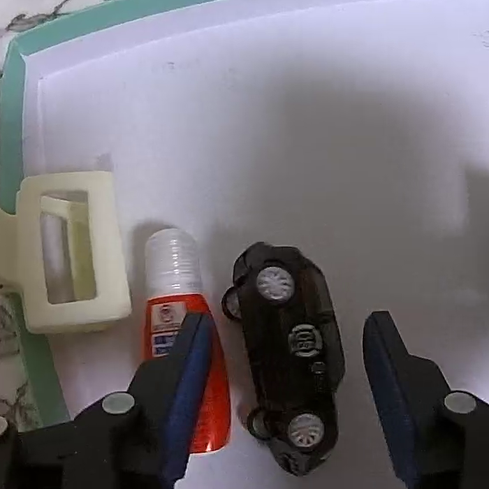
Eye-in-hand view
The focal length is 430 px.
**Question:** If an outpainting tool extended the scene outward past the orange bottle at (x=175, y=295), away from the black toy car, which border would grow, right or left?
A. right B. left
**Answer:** B

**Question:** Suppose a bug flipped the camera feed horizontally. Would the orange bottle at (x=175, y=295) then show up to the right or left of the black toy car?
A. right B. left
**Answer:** A

